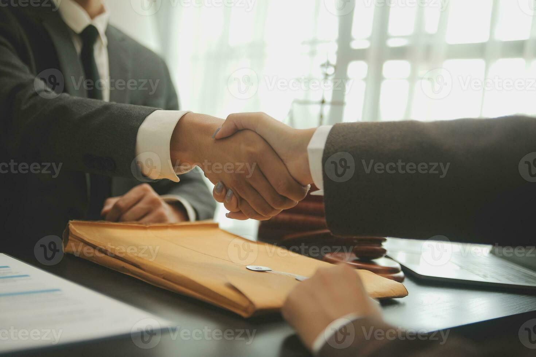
The z-distance from the camera to the black necktie is 966 mm.
Between the white shirt cuff at (158, 145) and the tan folder at (202, 263), the more distant from the lens is the white shirt cuff.
The spot at pixel (451, 31) has a depth from the camera of 1397 mm.
The distance between the lens and the spot at pixel (369, 216) is 513 mm.
Along the camera's viewing axis, the spot at pixel (206, 297) is 463 mm out.
The depth of the spot at pixel (206, 288) is 462 mm.
From the tan folder at (202, 263) to the white shirt cuff at (158, 145) it is 187 mm.
